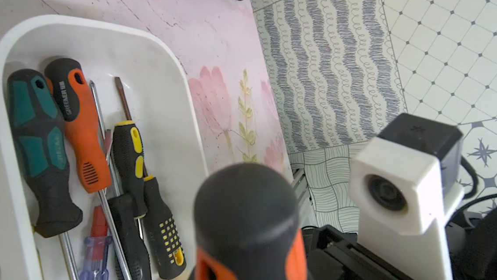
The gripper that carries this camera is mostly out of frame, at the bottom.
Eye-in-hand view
For the TCP to aim directly at the white storage box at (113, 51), the required in-plane correction is 0.121 metres to the left and 0.013 metres up.
The camera sees the white storage box at a depth of 0.268 metres.
For alignment with the screwdriver at (37, 124), the direction of travel is left.
